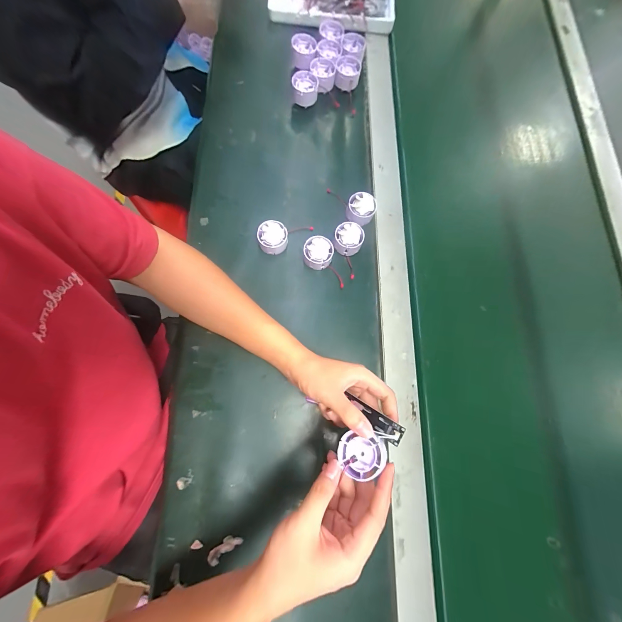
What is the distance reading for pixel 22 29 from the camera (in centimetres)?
31.3

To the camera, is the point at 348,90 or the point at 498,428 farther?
the point at 348,90

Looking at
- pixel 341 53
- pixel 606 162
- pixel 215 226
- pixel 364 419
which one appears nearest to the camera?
pixel 364 419

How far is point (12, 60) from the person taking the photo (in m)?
0.352

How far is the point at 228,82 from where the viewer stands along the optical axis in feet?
1.545

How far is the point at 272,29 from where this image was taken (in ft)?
1.727

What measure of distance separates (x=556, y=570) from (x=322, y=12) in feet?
3.256

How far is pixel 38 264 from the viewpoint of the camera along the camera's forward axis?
217mm

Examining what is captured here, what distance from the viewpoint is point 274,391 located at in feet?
1.265

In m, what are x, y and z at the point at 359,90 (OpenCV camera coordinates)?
(0.092, -0.418, 0.496)

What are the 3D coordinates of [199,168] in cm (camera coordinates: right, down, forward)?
(-19.0, -24.4, 44.8)

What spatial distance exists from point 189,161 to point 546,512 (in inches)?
34.72

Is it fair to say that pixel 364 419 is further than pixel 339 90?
No

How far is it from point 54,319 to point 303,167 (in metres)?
0.418

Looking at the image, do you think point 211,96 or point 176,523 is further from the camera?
point 211,96

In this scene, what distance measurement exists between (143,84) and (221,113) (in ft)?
0.389

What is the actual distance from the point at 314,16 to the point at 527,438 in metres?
0.840

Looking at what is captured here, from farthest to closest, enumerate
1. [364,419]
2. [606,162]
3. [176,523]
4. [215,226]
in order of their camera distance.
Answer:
[606,162] > [215,226] > [176,523] > [364,419]

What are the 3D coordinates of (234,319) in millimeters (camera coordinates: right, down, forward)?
(-96, 11, 329)

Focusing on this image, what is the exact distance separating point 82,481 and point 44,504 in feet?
0.152

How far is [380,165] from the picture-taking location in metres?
0.467

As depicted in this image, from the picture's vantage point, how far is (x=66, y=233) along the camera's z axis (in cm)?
23.8

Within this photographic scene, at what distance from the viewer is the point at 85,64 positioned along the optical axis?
36.8 cm
